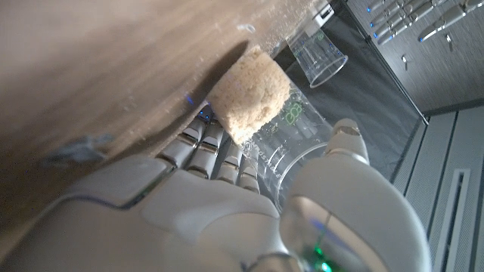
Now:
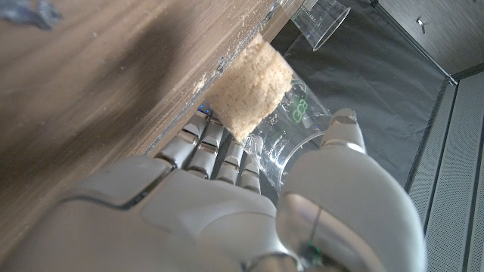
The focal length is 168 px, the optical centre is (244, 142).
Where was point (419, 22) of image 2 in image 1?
[403, 59]
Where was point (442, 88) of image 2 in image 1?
[415, 126]
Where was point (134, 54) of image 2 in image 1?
[162, 126]
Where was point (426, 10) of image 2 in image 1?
[411, 50]
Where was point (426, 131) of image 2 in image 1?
[398, 163]
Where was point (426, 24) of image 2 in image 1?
[409, 62]
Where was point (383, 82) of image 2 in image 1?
[366, 114]
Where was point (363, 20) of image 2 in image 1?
[357, 54]
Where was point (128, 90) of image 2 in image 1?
[147, 148]
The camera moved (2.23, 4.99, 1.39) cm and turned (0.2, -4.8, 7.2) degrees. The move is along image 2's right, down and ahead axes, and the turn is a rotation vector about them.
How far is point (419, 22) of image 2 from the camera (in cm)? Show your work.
Match in image 1: (403, 59)
Lens distortion: small, but non-square pixels can throw off triangulation
Depth ≈ 149.8 cm
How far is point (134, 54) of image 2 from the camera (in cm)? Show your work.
Match in image 1: (162, 126)
Lens distortion: small, but non-square pixels can throw off triangulation
Depth ≈ 10.9 cm
